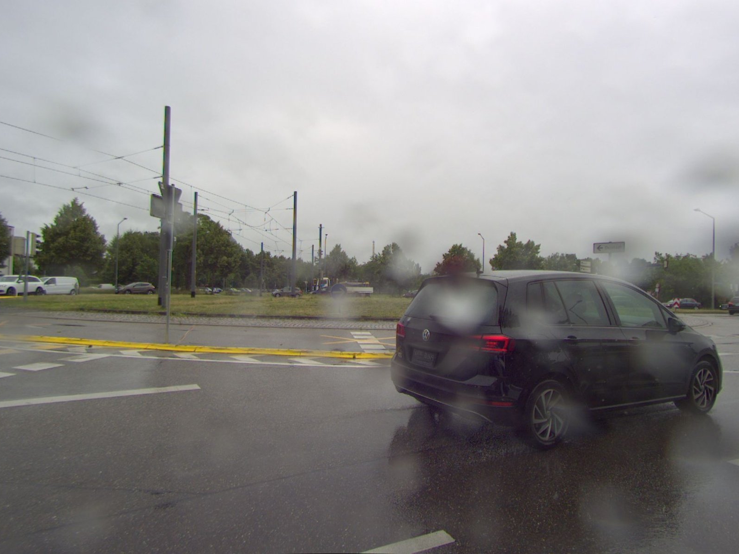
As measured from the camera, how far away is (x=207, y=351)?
8.21 metres

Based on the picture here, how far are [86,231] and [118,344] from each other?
2278 inches

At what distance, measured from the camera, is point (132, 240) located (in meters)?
71.6

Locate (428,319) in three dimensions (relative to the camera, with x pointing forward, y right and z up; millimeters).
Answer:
(3890, 496, -346)

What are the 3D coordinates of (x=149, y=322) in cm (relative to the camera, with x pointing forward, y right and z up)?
(1197, -593, -120)

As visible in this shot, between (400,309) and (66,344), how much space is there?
23.3 ft

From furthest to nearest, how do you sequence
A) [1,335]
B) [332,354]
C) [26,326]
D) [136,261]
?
[136,261], [26,326], [1,335], [332,354]

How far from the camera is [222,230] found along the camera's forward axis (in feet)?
236

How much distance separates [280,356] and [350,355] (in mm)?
1284

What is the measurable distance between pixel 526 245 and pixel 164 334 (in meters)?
66.9

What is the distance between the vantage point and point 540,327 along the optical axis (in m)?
4.11

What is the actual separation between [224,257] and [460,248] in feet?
123

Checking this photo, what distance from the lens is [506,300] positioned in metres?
4.09

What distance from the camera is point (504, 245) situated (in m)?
69.3

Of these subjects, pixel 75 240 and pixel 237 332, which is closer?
pixel 237 332

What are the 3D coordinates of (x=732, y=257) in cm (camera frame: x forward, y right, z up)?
(7192, 5476, 280)

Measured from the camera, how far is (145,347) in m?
8.26

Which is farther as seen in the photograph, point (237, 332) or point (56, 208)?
point (56, 208)

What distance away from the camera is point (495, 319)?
3.98 m

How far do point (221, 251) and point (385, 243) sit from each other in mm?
27132

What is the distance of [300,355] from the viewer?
8.13m

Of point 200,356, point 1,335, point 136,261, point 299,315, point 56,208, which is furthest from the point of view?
point 136,261

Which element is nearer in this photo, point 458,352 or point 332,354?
point 458,352
